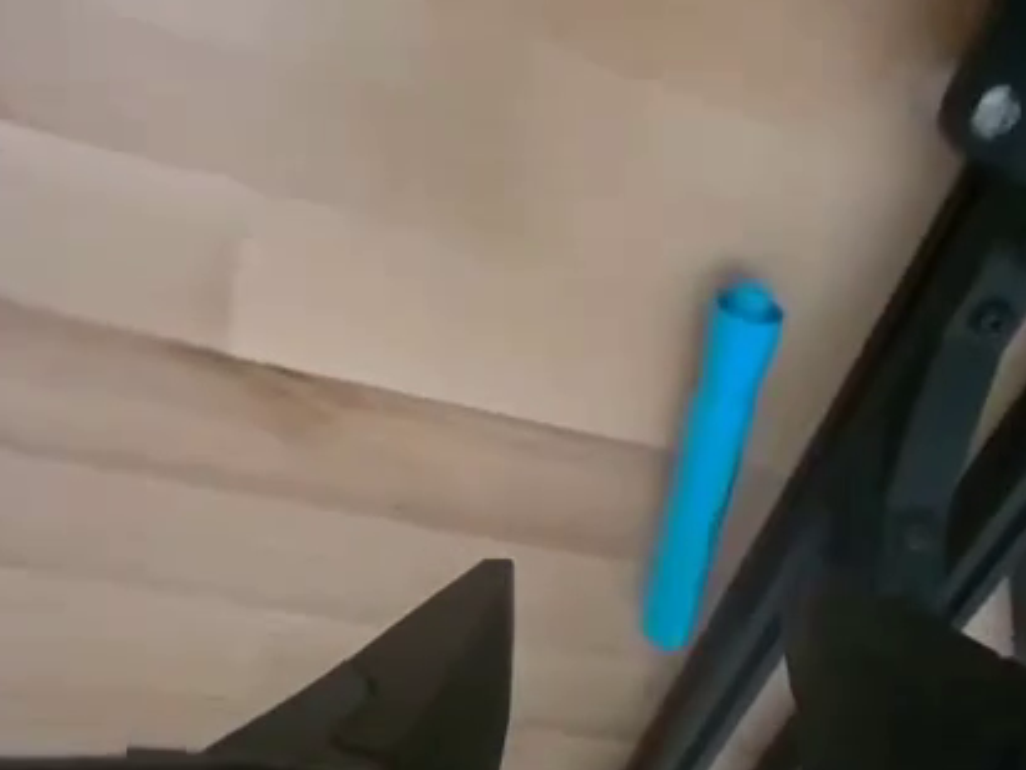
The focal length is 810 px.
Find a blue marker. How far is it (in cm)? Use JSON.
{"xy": [696, 465], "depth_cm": 22.5}
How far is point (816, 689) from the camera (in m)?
0.093
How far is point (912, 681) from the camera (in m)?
0.073
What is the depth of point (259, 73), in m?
0.172
